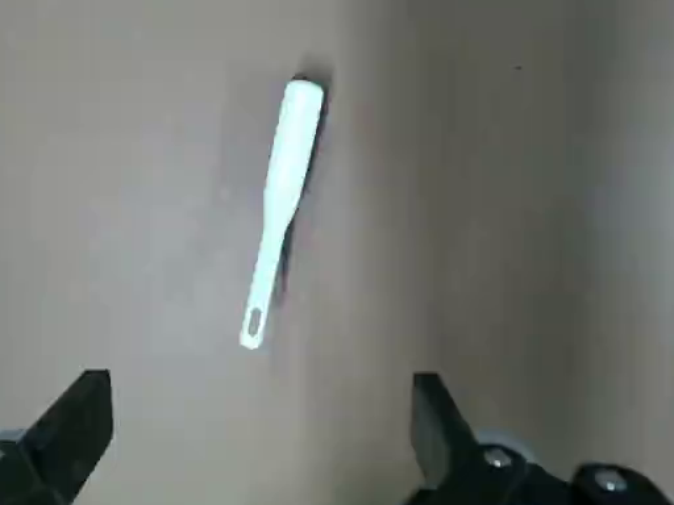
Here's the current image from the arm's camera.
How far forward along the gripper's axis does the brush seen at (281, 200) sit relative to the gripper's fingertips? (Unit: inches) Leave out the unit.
15.1
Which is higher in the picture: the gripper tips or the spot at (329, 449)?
the gripper tips
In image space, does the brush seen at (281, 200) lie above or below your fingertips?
above
